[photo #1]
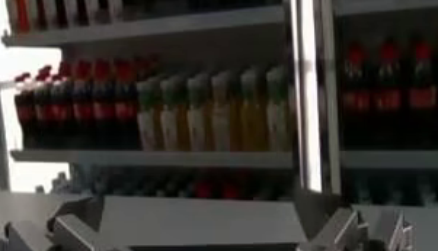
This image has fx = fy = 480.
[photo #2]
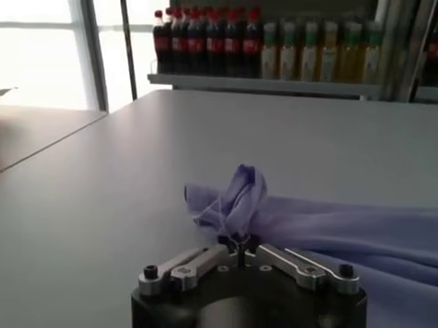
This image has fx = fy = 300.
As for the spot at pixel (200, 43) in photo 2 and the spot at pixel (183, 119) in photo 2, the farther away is the spot at pixel (200, 43) in photo 2.
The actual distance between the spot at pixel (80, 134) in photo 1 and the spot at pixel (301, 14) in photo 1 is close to 0.8 m.
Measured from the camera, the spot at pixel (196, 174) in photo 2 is 0.3 m away.
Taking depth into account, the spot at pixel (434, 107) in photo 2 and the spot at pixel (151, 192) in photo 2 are 0.6 m apart.
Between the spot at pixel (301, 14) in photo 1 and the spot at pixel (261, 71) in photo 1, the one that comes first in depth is the spot at pixel (301, 14) in photo 1.
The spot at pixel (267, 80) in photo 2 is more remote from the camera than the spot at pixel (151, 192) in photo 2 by 0.8 m.
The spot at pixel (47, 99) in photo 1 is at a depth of 1.4 m.
